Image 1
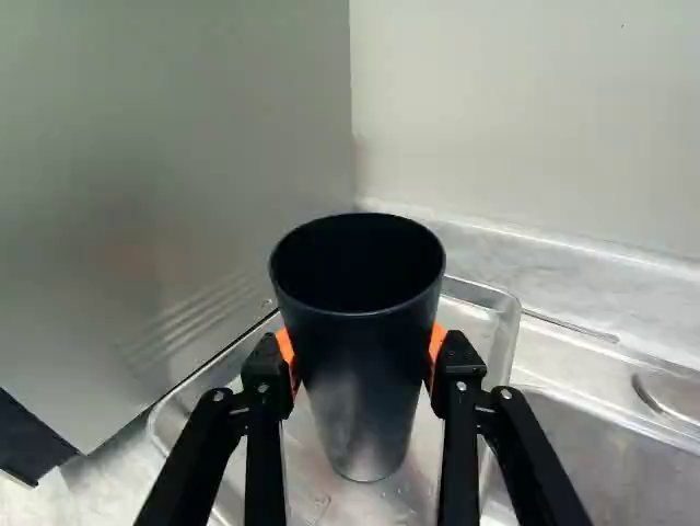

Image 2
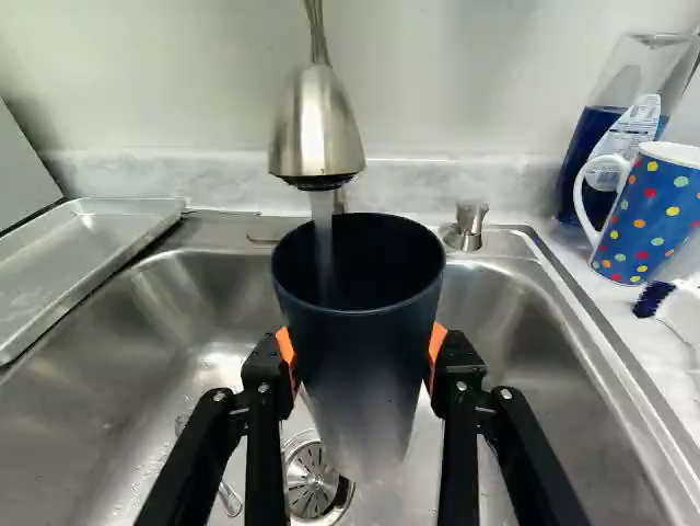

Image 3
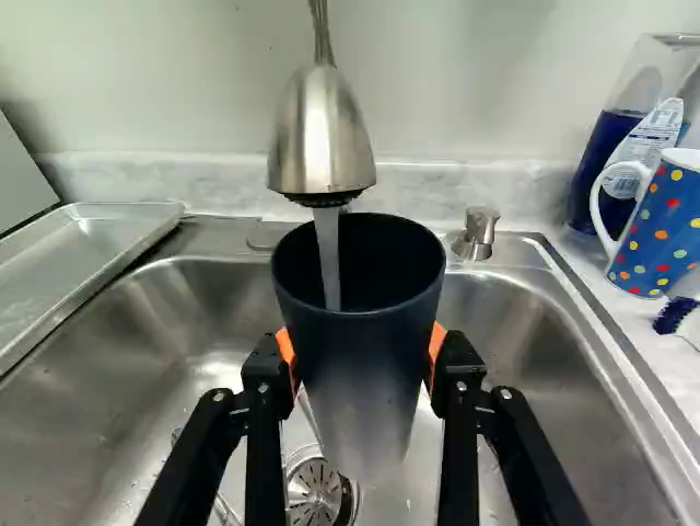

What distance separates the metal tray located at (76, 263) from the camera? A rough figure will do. 35 centimeters
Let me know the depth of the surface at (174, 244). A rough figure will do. 38 centimeters
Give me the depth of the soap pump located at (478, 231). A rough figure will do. 33 centimeters
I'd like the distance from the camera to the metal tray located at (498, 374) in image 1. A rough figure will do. 24 centimeters
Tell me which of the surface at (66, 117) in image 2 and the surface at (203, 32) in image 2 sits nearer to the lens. The surface at (203, 32) in image 2
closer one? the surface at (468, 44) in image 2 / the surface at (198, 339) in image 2 The surface at (468, 44) in image 2
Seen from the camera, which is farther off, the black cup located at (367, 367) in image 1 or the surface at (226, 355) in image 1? The surface at (226, 355) in image 1
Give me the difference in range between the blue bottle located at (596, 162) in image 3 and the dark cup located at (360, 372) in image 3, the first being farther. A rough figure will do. 19 centimeters
